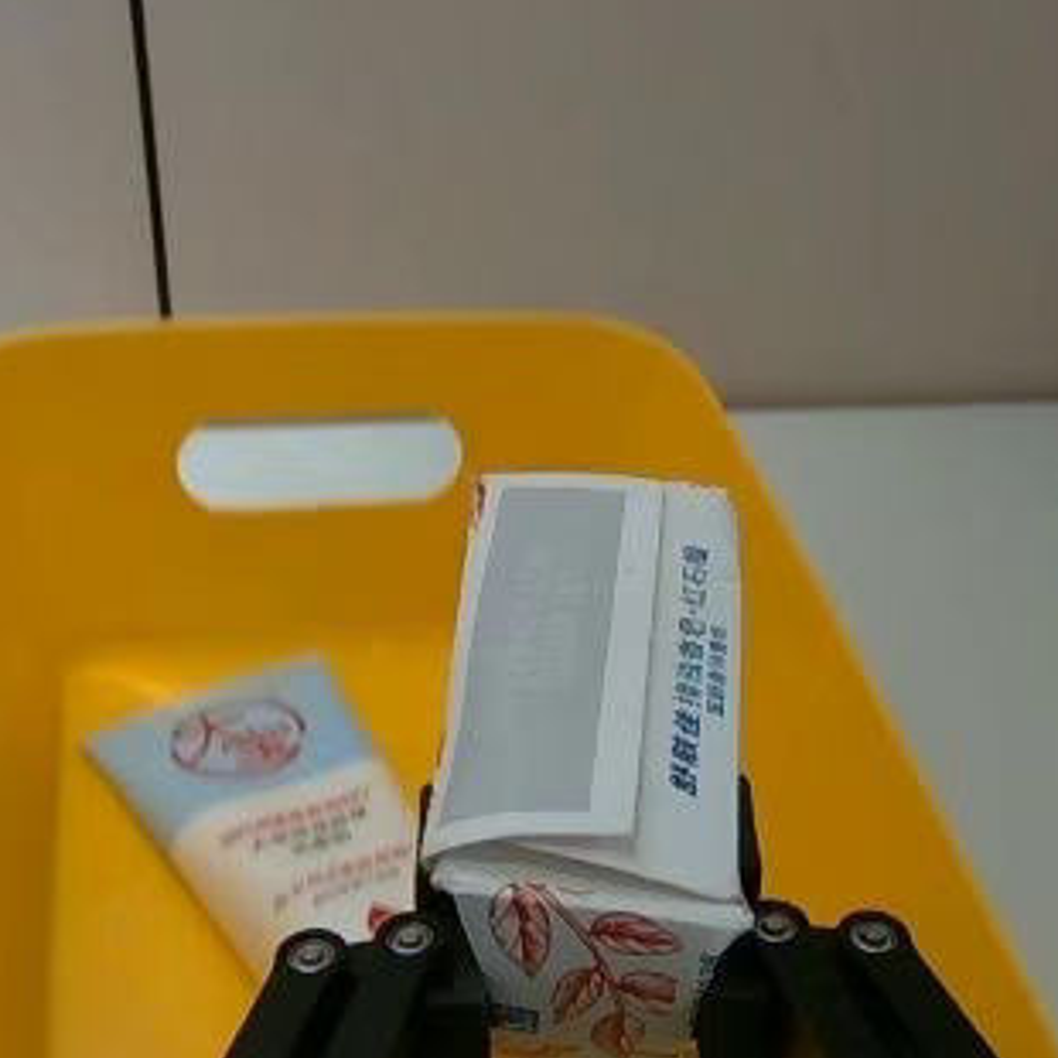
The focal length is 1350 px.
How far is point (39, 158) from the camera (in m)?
0.396
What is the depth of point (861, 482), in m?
0.491
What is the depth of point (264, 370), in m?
0.318
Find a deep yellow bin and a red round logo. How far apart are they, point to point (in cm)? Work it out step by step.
Deep yellow bin: at (15, 1001), depth ≈ 29.6 cm
Red round logo: at (250, 735), depth ≈ 36.1 cm
Gap in the image plane ≈ 6.8 cm
Depth gap = 36.1 − 29.6 = 6.5 cm
Distance = √(gap in the image plane² + depth gap²) = √(6.8² + 6.5²) = 9.4 cm
